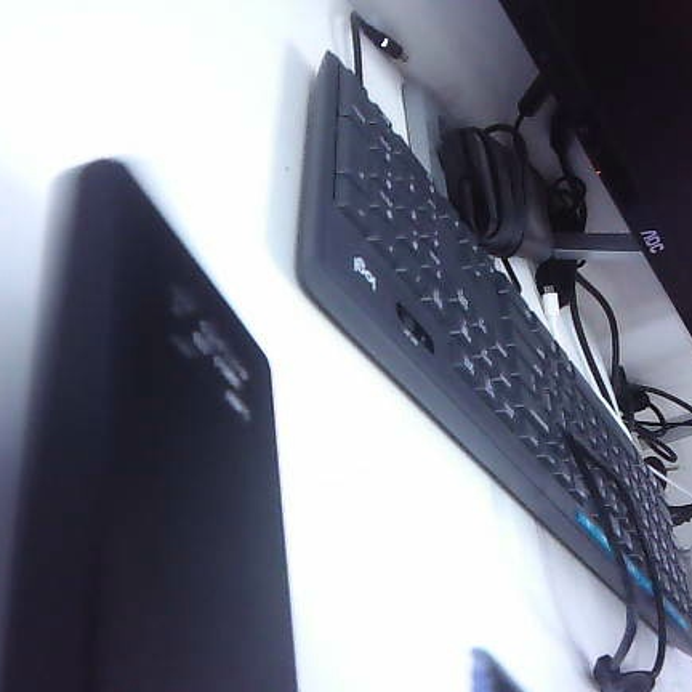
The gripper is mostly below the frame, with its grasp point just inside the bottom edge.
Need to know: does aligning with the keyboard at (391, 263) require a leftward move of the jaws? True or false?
False

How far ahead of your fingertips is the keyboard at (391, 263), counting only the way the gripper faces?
0.203 meters in the pointing direction.

